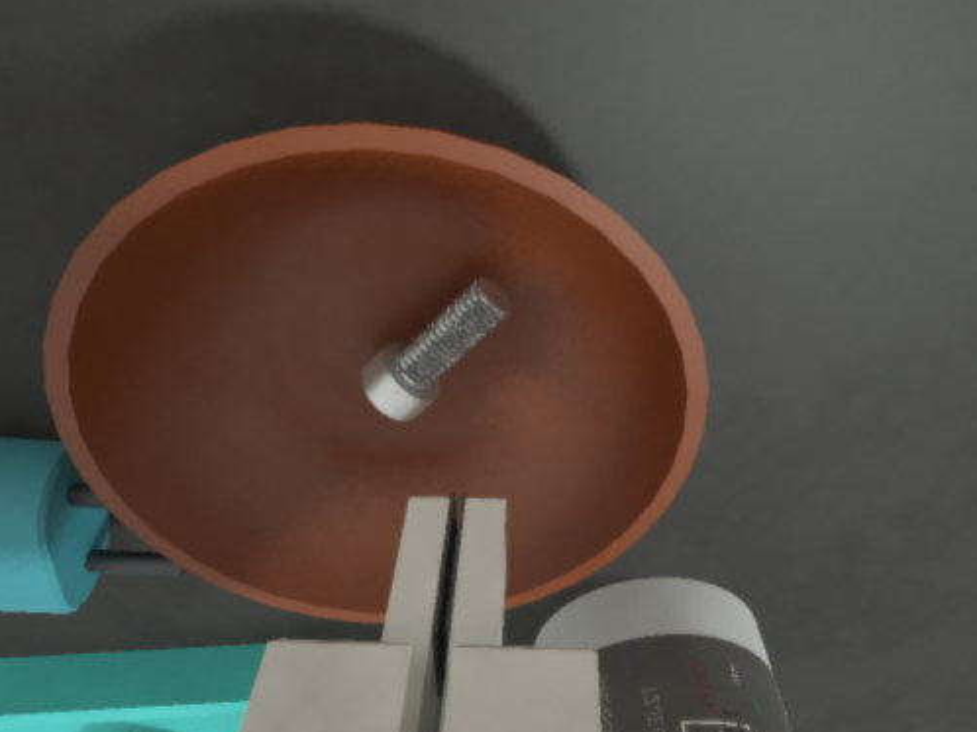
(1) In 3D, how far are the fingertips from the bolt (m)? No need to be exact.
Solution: approx 0.03 m
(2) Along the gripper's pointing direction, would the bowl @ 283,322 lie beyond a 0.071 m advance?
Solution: no
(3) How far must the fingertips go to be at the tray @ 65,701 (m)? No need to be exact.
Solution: About 0.13 m from the tray.
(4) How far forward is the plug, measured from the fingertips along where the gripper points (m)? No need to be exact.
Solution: That'd be 0.01 m.
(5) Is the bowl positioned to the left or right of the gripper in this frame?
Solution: For the bowl, it's left.
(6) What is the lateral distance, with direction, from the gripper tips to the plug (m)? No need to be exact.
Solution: 0.08 m left or so.
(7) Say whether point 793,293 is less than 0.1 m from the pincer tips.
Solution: yes
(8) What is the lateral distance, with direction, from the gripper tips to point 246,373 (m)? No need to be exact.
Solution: Best guess: 0.04 m left.
